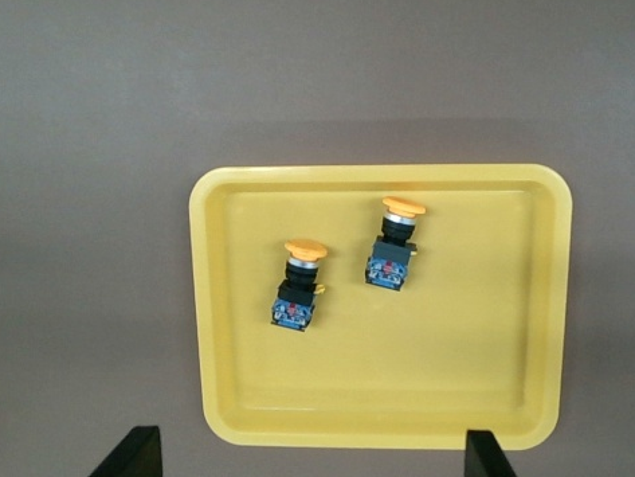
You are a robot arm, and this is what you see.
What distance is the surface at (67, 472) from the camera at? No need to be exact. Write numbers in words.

fifty-six centimetres

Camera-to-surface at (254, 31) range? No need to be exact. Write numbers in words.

forty-seven centimetres

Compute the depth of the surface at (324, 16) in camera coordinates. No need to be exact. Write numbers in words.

forty-six centimetres

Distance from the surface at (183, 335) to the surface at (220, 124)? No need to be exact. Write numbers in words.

twenty-one centimetres

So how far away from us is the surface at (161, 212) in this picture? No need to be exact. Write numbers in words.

fifty-one centimetres

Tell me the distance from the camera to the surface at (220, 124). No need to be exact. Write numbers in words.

forty-eight centimetres

